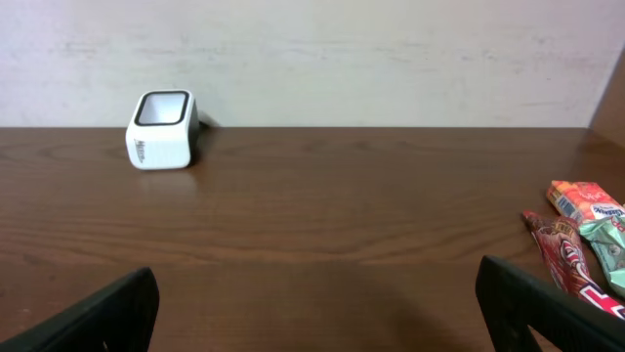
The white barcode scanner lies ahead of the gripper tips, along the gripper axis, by 14.6 in.
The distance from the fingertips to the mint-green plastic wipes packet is 15.2 in.
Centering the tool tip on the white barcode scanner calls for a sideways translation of 8.4 in left.
